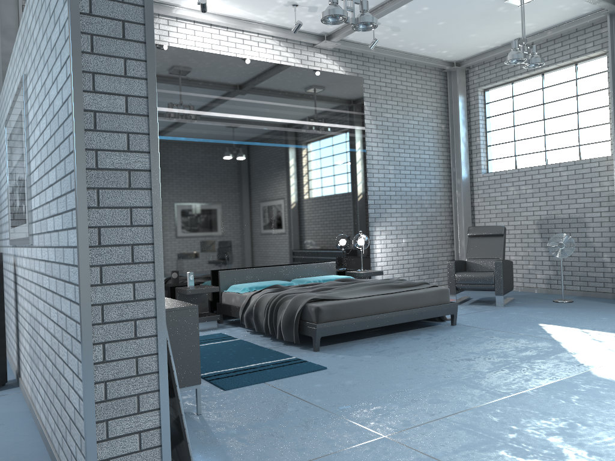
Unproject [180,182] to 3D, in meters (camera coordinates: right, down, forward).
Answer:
(-1.59, -0.60, 6.67)

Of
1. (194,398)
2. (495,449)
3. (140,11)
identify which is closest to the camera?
(140,11)

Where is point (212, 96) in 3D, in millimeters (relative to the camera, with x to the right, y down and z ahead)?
(-1231, -1740, 6934)

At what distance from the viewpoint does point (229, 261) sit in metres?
7.00

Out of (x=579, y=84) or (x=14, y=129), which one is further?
(x=579, y=84)

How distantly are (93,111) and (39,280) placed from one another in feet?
4.53

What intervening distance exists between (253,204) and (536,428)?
16.3 ft

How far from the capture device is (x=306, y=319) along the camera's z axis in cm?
510

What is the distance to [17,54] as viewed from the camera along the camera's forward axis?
3.55 metres

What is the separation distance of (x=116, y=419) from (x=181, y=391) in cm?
128

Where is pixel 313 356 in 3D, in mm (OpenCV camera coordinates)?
(56, 1122, 4727)

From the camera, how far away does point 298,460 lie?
102 inches

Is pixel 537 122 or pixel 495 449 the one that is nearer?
pixel 495 449

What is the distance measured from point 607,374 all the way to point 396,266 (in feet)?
16.6

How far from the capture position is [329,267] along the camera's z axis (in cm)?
770

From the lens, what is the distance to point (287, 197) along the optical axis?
7519mm

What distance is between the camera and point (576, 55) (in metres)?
7.81

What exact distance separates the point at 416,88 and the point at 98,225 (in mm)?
8046

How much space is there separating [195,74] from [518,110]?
5341 mm

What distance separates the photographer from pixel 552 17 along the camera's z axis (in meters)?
7.53

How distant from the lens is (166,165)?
6575 mm

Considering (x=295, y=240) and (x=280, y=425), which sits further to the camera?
(x=295, y=240)

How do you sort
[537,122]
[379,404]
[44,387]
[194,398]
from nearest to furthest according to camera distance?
[44,387]
[379,404]
[194,398]
[537,122]
